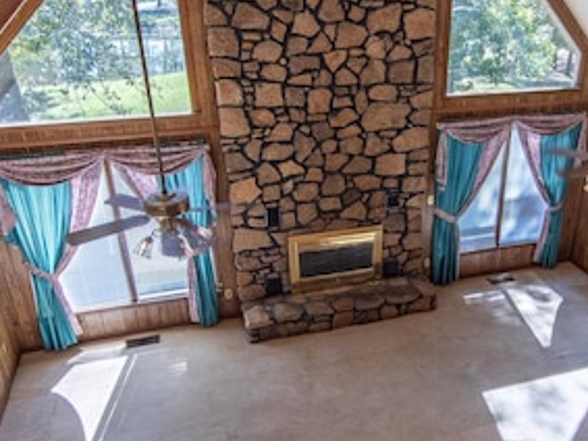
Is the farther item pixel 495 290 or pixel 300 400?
pixel 495 290

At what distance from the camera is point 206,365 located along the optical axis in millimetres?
6253

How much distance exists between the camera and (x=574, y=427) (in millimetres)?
4976

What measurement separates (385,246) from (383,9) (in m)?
2.62

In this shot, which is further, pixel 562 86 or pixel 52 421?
pixel 562 86

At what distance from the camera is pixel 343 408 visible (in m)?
5.48

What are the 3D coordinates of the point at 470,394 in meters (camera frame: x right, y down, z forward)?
(1.70, 1.66, 5.50)

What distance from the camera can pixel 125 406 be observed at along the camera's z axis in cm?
575

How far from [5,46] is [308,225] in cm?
325

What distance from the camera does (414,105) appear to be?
6511 mm

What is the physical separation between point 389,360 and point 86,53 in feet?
13.5

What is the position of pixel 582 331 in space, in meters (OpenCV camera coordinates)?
(3.23, 1.24, 6.31)

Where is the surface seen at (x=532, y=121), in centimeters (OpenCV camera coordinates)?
(286, -117, 693)

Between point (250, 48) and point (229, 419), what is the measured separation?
136 inches

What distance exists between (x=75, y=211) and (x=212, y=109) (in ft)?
5.43

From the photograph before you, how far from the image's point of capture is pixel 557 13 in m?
6.58

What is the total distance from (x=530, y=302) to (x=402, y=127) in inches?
104

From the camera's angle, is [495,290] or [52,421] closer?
[52,421]

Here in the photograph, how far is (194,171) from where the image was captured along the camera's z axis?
6.31 m

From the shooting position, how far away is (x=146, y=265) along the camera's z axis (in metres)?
6.75

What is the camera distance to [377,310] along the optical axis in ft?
22.1
